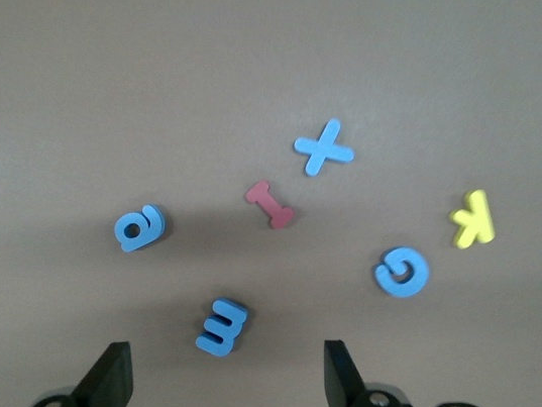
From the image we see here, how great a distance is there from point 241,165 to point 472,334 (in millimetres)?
188

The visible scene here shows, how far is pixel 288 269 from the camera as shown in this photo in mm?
258

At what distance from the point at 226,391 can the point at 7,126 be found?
0.766ft

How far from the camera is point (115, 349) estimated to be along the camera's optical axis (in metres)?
0.139

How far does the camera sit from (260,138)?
25.3 centimetres

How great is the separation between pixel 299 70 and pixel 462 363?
0.219 m

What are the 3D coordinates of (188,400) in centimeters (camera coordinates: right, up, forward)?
(-5.8, -13.7, 26.5)

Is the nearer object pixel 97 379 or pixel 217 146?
pixel 97 379

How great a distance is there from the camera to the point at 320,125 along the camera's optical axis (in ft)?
0.827

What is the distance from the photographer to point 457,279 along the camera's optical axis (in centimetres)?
25.7

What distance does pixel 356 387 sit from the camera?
0.118m

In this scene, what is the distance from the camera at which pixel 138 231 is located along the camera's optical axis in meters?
0.259

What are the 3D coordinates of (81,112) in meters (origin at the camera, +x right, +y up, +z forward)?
(-0.126, 0.060, 0.253)

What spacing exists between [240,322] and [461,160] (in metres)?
0.176

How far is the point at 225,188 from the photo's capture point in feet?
0.838

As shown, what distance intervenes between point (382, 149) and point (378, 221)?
46 millimetres

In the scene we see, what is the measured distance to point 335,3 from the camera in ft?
0.810

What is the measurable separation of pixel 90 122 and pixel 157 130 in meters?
0.046

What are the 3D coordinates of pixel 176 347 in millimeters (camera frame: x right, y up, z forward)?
(-65, -99, 263)
